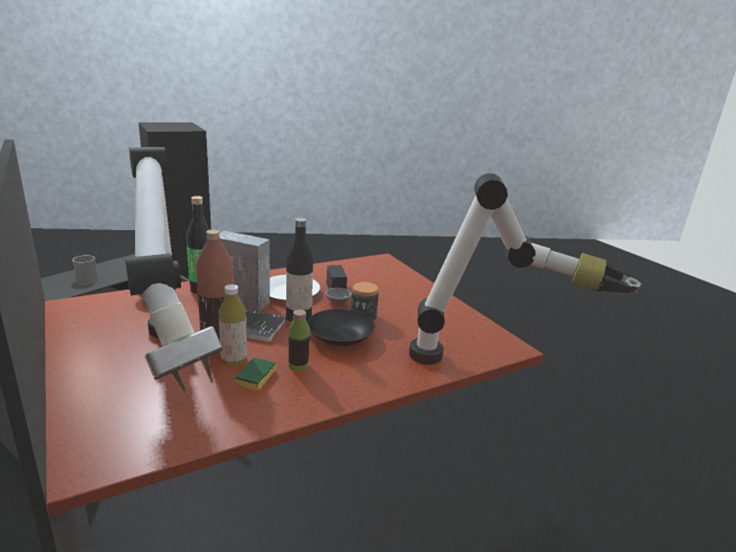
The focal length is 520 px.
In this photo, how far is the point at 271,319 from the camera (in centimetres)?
146.3

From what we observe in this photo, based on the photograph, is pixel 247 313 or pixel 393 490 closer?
pixel 247 313

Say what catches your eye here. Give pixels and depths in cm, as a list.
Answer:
- bottle (212, 280): 124.2 cm
- jar (365, 299): 148.8 cm
- sponge (255, 373): 120.5 cm
- box (249, 268): 149.6 cm

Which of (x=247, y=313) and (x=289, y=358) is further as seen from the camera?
(x=247, y=313)

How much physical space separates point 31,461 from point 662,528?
226.0cm

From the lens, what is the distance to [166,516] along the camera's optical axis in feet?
6.448

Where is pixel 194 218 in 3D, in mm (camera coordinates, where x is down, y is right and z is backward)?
(-173, -520, -1546)

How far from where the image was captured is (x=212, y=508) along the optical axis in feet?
6.612

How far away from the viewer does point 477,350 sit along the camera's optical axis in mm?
1422

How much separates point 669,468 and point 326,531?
162.9 centimetres

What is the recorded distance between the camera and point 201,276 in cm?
124.5

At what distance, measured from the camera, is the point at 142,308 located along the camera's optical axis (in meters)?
1.507

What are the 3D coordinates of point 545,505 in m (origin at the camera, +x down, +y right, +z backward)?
(0.957, 0.738, -2.148)

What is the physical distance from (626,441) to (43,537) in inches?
99.28

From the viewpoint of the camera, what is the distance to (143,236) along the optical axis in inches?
40.64

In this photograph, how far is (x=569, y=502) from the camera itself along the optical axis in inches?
85.47

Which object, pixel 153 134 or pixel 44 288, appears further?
pixel 153 134

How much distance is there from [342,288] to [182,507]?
1129mm
